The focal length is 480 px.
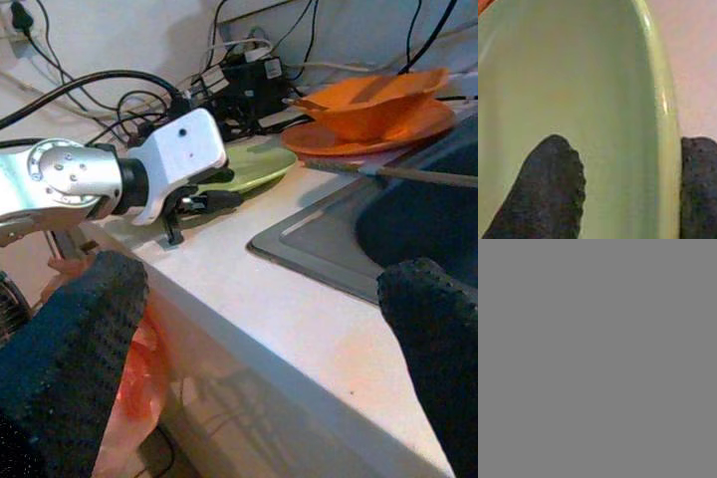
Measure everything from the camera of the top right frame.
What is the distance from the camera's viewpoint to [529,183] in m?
0.08

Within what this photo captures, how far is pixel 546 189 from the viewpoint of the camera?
7.8cm

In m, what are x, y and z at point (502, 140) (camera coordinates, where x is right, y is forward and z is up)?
(-0.039, 0.193, -0.009)

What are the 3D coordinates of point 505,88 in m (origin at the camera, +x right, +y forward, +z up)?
(-0.038, 0.196, 0.012)

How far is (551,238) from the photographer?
69mm

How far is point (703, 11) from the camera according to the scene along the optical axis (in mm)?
130

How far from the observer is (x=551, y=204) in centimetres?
7.6

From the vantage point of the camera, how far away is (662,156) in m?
0.09

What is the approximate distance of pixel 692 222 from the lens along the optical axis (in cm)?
7.7

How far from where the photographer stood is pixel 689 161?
0.288 ft

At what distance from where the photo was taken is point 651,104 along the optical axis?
0.10 metres
